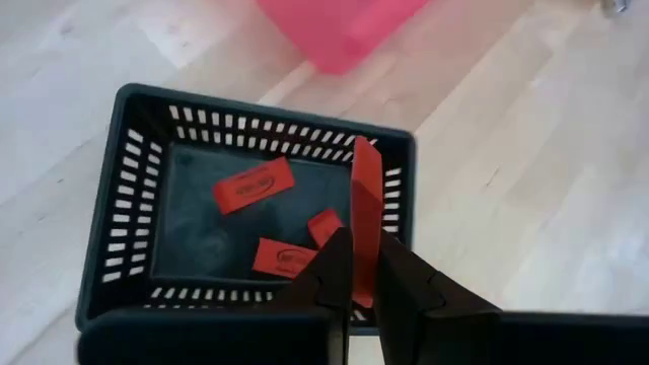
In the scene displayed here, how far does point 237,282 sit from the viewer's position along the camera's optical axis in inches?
8.10

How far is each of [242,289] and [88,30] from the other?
0.614ft

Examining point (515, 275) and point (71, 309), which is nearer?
point (71, 309)

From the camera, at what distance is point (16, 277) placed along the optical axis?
17.8cm

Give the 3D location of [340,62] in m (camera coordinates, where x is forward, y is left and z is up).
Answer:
(0.223, -0.009, 0.084)

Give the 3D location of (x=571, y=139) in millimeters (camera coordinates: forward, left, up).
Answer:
(302, -227, 43)

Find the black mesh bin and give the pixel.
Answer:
(243, 217)

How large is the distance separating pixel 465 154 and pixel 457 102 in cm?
4.4

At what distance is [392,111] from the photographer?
0.834 feet

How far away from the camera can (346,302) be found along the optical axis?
2.42 inches

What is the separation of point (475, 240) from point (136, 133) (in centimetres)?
25.0

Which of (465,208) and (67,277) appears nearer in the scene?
(67,277)

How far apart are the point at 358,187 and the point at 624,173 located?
1.181 ft

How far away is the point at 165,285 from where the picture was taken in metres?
0.193

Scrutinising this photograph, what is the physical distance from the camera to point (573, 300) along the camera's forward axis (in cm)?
28.3

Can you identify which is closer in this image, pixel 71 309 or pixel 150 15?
pixel 71 309

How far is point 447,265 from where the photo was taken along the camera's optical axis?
253 mm

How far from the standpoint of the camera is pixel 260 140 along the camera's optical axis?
20.2 centimetres
